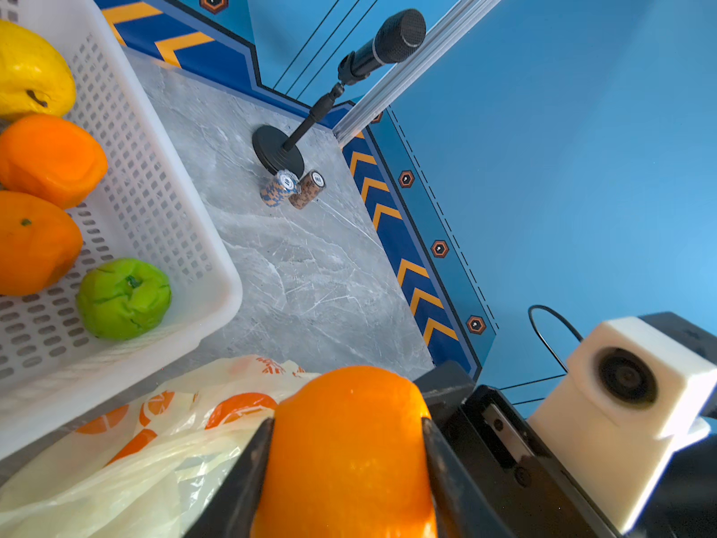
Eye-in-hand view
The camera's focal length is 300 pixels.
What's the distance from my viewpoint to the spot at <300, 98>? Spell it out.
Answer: seven hundred eleven millimetres
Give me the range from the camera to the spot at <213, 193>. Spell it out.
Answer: four hundred thirty-six millimetres
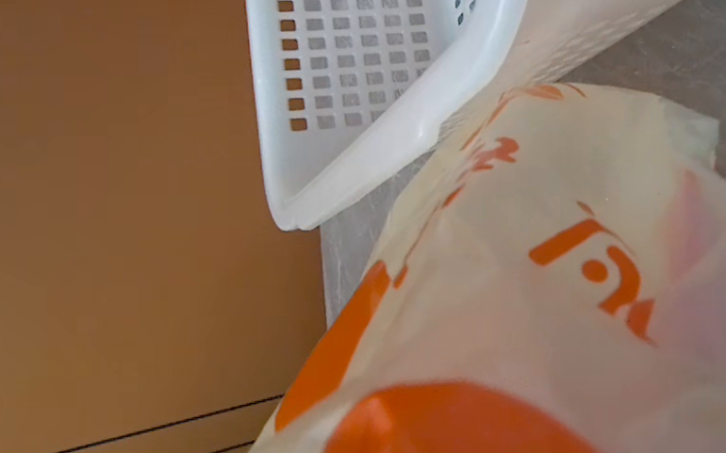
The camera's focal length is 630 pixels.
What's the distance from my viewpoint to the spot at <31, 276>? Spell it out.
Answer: six hundred sixty-five millimetres
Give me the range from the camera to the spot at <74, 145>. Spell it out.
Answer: six hundred seventy-one millimetres
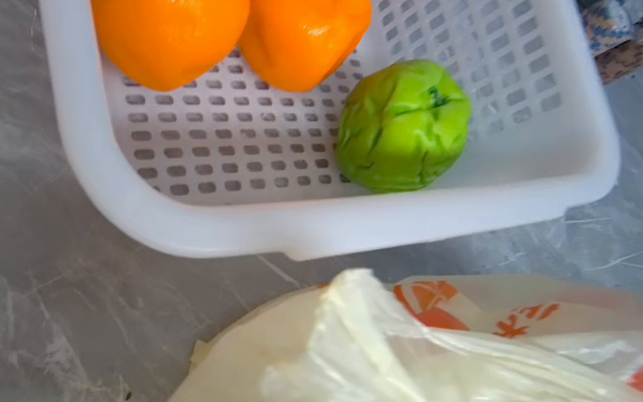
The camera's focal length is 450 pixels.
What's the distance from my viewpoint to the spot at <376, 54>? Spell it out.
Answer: three hundred thirty millimetres
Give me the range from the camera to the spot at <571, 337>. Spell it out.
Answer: one hundred eighty-one millimetres
